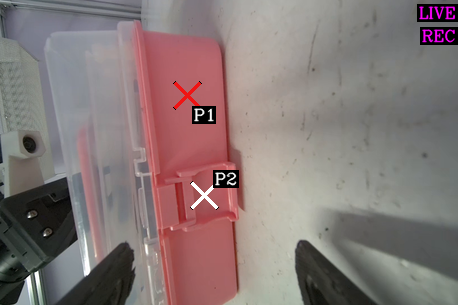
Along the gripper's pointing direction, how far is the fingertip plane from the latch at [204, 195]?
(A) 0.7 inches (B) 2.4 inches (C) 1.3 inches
B

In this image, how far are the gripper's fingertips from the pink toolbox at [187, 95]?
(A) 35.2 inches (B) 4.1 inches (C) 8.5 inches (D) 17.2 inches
B

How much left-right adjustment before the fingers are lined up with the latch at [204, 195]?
Left 0.3 inches

